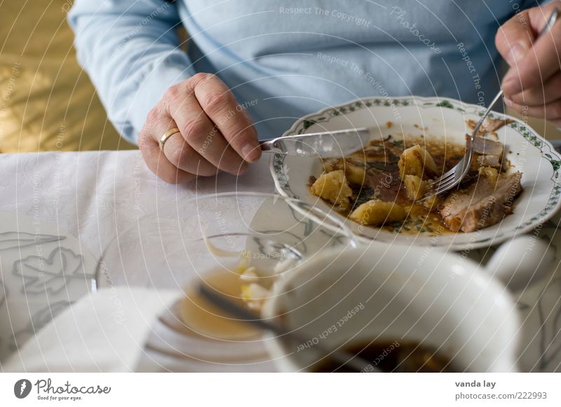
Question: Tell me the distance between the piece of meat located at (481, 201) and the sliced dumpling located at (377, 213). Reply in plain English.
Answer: The distance from the piece of meat located at (481, 201) to the sliced dumpling located at (377, 213) is 9.1 cm.

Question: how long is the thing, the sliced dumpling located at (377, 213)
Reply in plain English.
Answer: Lengthwise, the sliced dumpling located at (377, 213) comes in at around 4.9 cm.

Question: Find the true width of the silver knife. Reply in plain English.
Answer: Side to side, the width of the silver knife is about 2.3 cm.

